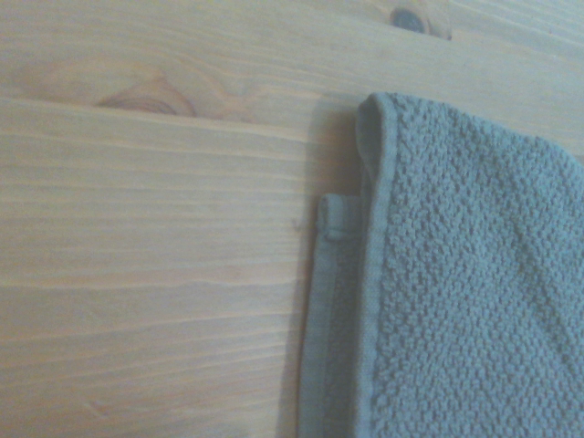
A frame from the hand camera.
Depth to the point at x=296, y=173, please. Use cm. Round it. 20 cm
Find the depth of the point at x=182, y=330. Use cm. Round it. 17 cm
Less than 6.6 cm from the camera: is that where the point at x=138, y=232 is? Yes or no? no
From where this photo was taken, how far away is the point at x=295, y=33? Use cm. Round it. 20 cm
From where this photo was taken, how far away is the point at x=316, y=400? Use cm. Round it. 18 cm
